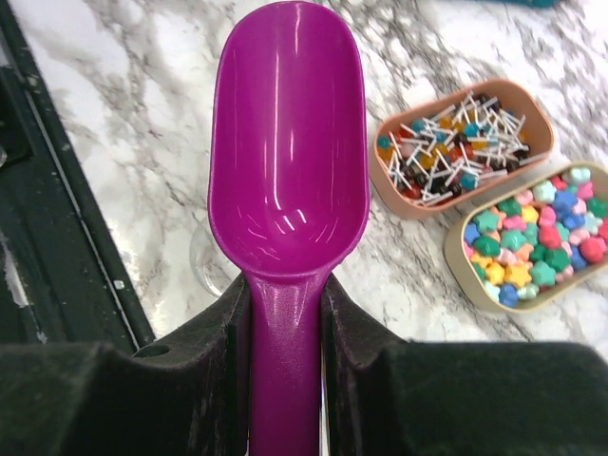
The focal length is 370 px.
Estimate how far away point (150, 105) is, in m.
0.384
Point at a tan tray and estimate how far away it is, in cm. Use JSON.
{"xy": [516, 100], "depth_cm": 39.4}
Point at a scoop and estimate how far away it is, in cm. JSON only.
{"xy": [288, 199], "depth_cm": 15.2}
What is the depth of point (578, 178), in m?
0.373
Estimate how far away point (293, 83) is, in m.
0.161
